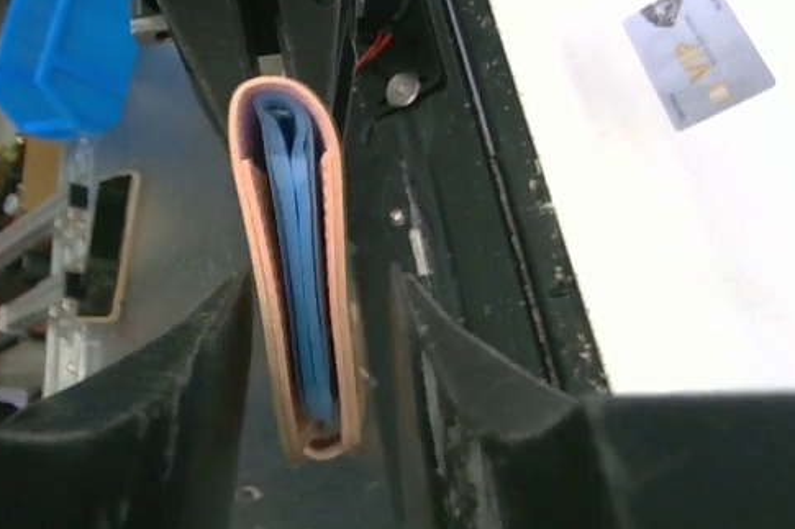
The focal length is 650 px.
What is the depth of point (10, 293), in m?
0.858
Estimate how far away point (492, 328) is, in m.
0.405
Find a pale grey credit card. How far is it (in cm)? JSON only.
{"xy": [700, 61], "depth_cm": 36.4}
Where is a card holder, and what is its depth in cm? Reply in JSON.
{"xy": [286, 153], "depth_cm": 13.0}
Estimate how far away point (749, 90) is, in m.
0.343
